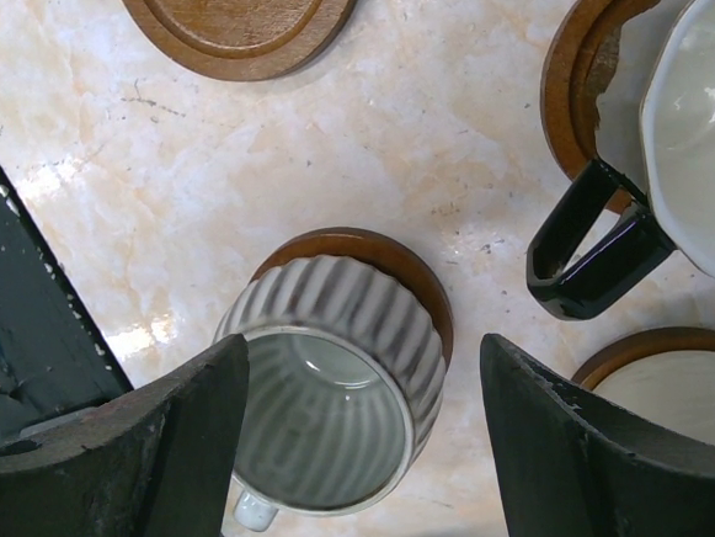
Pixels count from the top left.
Check which of the spot at pixel (325, 355) and the spot at pixel (314, 46) is farther from the camera. Answer in a sentence.
Answer: It's the spot at pixel (325, 355).
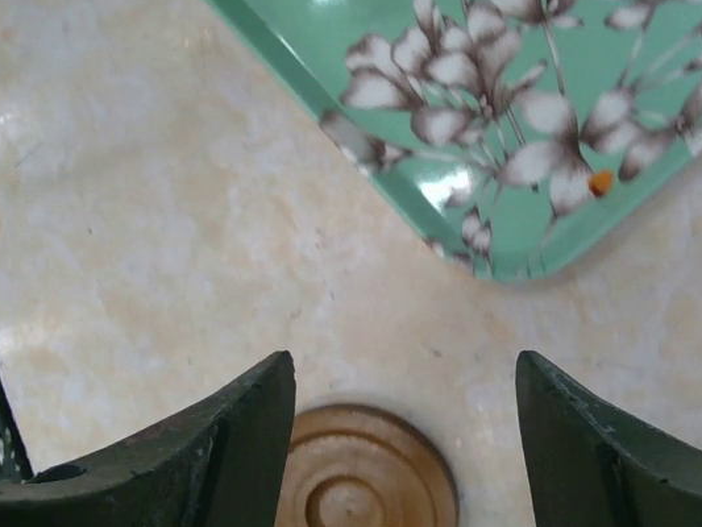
Check which of the spot at pixel (257, 518) and the spot at pixel (677, 278) is farther from the camera. Answer in a sentence.
Answer: It's the spot at pixel (677, 278).
